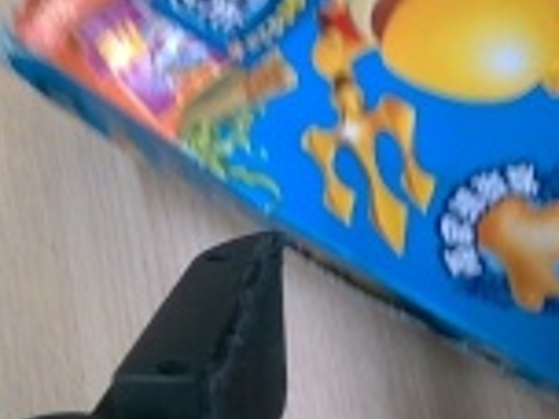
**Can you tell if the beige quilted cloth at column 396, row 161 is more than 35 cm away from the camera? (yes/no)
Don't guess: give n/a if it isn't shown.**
n/a

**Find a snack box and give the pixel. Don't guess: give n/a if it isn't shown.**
column 516, row 90

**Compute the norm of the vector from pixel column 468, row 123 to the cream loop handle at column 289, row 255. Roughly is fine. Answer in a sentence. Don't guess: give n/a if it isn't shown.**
n/a

